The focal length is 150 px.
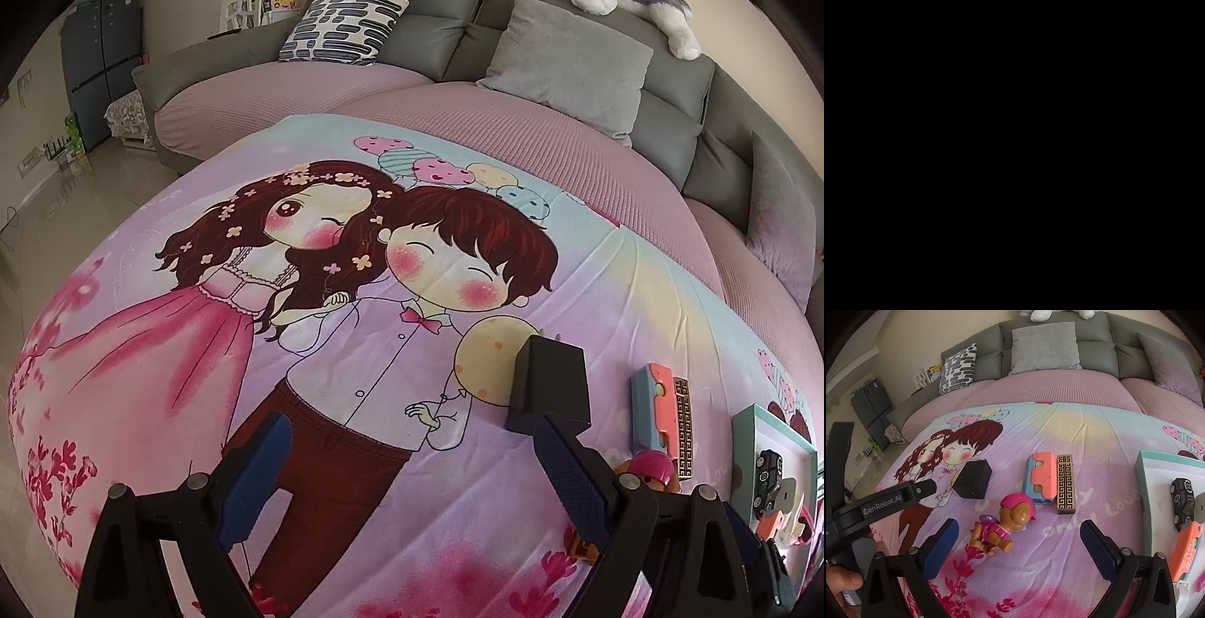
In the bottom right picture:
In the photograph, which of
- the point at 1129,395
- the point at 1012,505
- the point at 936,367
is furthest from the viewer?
the point at 936,367

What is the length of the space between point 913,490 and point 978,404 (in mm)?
491

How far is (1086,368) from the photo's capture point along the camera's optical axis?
57.7 centimetres

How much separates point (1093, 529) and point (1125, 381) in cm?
88.6

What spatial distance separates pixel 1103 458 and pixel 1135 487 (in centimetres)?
6.4

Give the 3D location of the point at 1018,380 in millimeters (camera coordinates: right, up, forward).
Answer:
(3, 444, 560)

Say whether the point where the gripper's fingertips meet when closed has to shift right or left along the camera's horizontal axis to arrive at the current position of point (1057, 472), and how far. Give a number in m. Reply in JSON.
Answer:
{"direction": "right", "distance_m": 0.047}

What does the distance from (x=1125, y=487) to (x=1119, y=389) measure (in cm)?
45.0

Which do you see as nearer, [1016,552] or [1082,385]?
[1016,552]

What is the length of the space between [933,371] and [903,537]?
1946 millimetres

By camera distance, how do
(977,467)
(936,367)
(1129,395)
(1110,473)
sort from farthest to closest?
1. (936,367)
2. (1129,395)
3. (977,467)
4. (1110,473)

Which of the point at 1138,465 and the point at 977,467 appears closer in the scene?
the point at 1138,465

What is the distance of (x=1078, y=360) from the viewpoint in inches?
21.00

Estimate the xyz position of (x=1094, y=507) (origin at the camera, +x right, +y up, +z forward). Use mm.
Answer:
(87, -33, 148)

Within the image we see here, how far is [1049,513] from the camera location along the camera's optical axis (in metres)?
0.161

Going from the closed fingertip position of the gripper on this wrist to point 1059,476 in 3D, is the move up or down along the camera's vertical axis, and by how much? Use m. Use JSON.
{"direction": "up", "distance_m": 0.038}

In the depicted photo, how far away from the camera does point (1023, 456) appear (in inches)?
8.80

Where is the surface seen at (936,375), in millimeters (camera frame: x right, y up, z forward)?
(-1017, 1262, 1264)

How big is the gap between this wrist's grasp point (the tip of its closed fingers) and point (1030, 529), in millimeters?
34

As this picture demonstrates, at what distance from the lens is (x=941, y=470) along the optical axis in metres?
0.262

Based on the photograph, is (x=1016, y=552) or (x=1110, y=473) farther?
(x=1110, y=473)

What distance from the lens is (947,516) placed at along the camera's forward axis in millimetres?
188

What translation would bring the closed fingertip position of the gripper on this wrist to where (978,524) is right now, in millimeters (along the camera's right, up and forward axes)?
(-43, -14, 17)

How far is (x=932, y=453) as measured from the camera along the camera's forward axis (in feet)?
1.008

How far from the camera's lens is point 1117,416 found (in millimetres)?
236

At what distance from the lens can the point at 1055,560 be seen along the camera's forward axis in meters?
0.124

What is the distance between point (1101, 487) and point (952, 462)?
26.1cm
